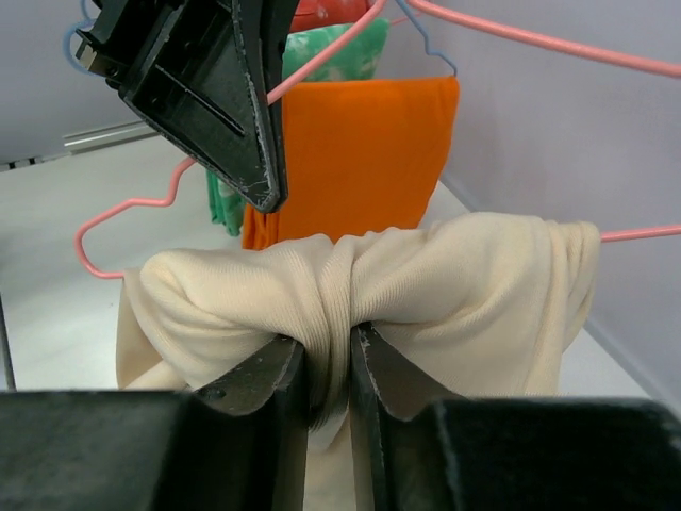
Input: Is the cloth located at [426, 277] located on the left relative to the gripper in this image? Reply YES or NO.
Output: NO.
